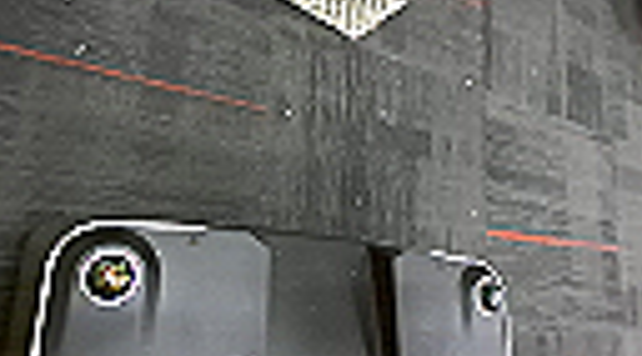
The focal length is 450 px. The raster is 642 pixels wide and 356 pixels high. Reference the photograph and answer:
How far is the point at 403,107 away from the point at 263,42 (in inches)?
14.44

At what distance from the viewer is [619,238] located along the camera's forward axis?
4.832 feet

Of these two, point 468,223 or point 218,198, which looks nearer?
point 218,198

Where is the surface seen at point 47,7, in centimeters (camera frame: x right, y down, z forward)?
(-41.9, -26.2, 68.6)

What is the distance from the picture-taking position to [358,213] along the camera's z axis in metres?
0.948

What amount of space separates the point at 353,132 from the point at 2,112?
0.625 m

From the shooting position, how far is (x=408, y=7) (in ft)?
3.671

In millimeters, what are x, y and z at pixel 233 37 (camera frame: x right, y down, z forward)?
(-165, -264, 851)

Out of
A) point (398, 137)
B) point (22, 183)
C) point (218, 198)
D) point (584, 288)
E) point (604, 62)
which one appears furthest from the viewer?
point (604, 62)

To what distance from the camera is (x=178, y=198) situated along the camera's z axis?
751mm

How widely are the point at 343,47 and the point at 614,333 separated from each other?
1207 mm

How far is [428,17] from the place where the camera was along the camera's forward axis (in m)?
1.153

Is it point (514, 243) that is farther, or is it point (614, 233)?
point (614, 233)

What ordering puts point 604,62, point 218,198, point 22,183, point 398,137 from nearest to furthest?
point 22,183 → point 218,198 → point 398,137 → point 604,62

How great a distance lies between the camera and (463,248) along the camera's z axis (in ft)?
3.602

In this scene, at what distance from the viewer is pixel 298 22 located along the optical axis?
938 mm

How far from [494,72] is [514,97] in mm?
98

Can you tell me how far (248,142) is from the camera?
2.743ft

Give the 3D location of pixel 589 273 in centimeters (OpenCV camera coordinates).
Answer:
(80.2, 28.6, 135.2)

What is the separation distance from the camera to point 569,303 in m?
1.279

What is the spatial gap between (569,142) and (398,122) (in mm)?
683

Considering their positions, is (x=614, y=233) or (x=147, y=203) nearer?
(x=147, y=203)

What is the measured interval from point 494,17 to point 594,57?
51.7 centimetres
